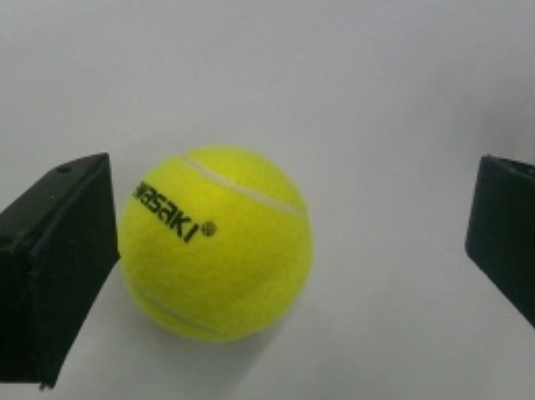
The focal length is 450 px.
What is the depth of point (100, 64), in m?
0.218
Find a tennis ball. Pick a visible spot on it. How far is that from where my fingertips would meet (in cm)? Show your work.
Where the fingertips would meet: pixel (285, 181), depth ≈ 11.2 cm
Tennis ball: pixel (213, 223), depth ≈ 12.6 cm
Ahead = object depth − fingertip depth = 12.6 − 11.2 = 1.4 cm
Right of the fingertips ≈ -1.9 cm
Down from the fingertips ≈ 1.2 cm
Distance = √(ahead² + right² + down²) = √(1.4² + (-1.9)² + 1.2²) = 2.6 cm
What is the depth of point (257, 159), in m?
0.147
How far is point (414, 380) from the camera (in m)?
0.191
